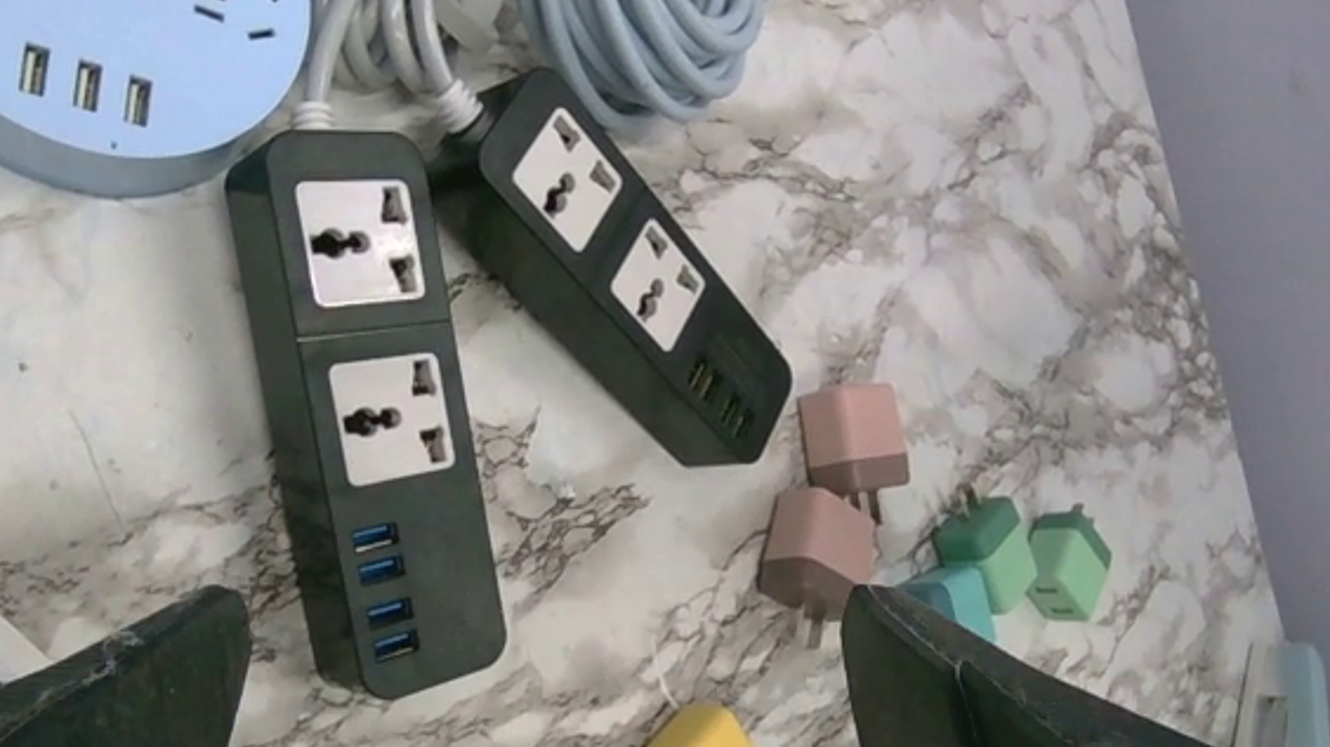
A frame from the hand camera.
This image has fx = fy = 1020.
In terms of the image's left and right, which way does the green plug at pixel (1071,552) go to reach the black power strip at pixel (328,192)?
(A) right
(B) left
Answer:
B
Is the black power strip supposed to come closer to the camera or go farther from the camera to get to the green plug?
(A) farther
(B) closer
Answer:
A
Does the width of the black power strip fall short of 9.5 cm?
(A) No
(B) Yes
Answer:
B
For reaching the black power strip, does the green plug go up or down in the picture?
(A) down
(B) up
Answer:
B
